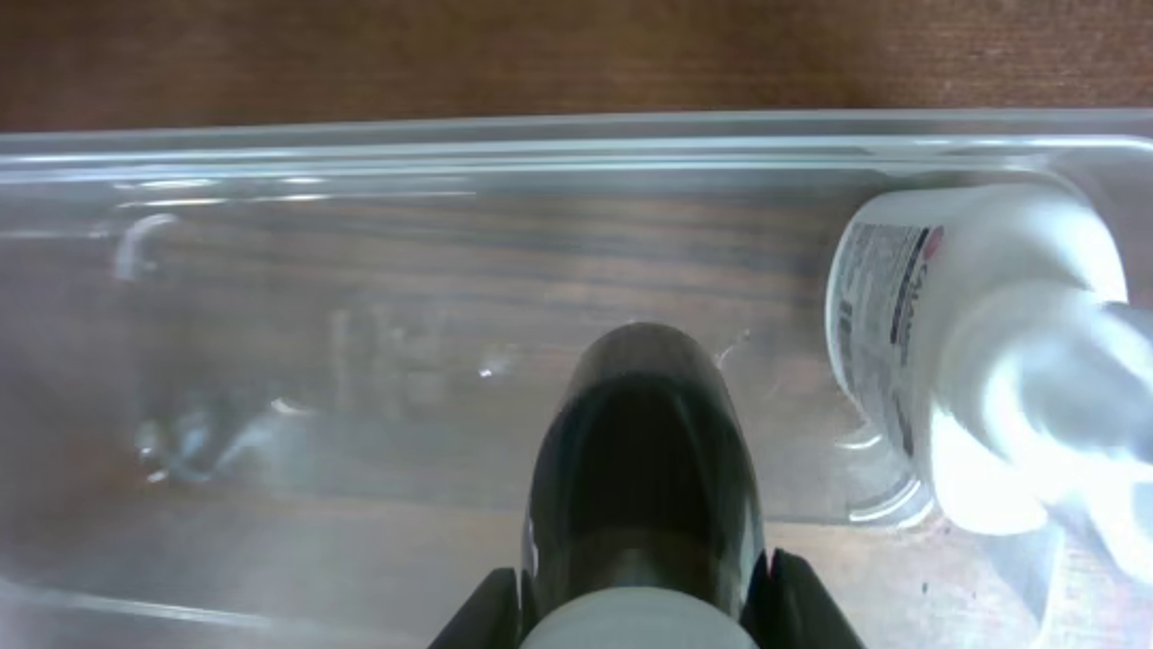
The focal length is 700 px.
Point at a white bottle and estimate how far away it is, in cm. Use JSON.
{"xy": [966, 263], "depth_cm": 12.0}
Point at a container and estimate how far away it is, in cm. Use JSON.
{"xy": [267, 319], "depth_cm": 24.9}
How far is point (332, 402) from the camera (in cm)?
25.2
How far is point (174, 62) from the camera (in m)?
0.24
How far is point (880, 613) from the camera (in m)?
0.24
